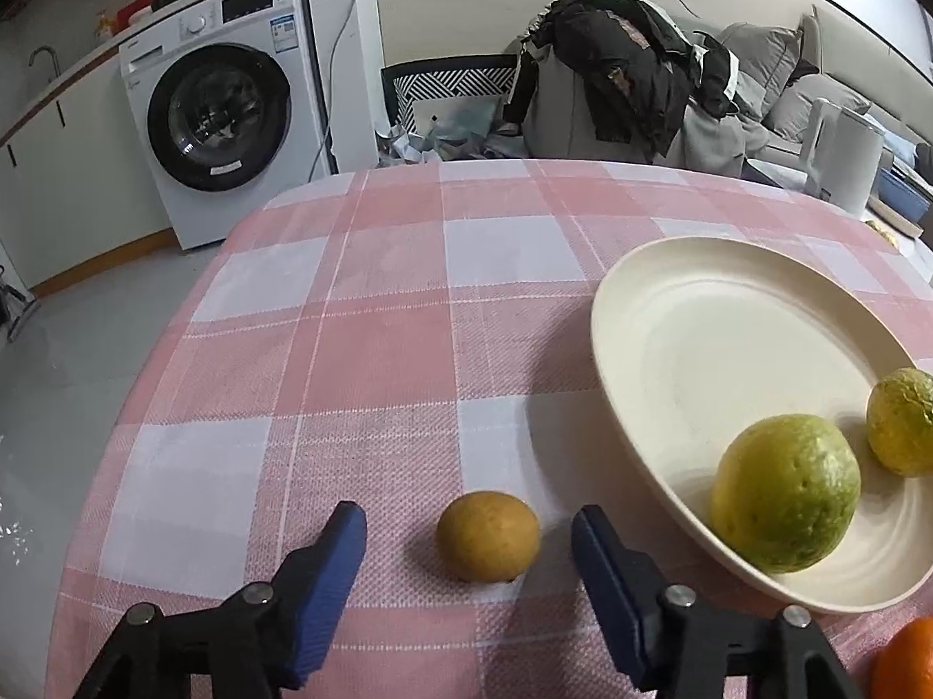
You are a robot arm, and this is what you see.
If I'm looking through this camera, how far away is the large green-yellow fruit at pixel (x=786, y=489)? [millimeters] 81 millimeters
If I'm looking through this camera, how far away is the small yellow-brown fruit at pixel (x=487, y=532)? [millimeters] 102 millimeters
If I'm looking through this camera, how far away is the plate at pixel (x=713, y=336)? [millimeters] 168 millimeters
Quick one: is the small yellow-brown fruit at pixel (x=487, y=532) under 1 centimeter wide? no
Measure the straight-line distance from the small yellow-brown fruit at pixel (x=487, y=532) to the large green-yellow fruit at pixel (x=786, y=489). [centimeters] 7.8 centimeters
